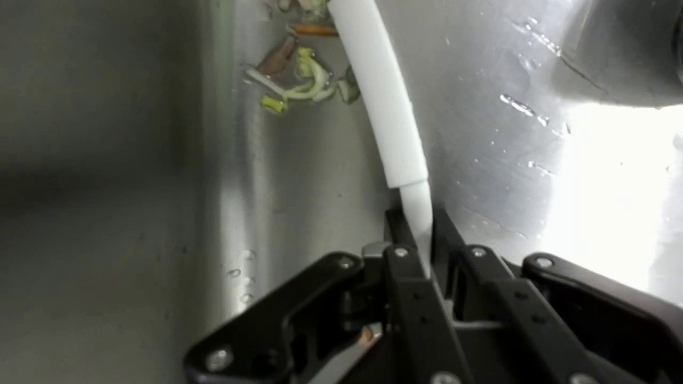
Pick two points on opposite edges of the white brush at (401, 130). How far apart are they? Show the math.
True size ~ 1.7 cm
Edge pixels: (376, 139), (416, 126)
Size in pixels = sqrt((416 - 376)**2 + (139 - 126)**2) = 42 px
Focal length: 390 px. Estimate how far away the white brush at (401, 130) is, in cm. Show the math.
Depth = focal length * true size / size in pixels = 390 * 1.7 / 42 = 15.8 cm
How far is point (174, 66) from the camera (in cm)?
17.2
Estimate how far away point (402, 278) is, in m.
0.107
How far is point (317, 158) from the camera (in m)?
0.177
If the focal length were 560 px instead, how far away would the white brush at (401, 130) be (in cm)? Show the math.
Depth = focal length * true size / size in pixels = 560 * 1.7 / 42 = 22.7 cm
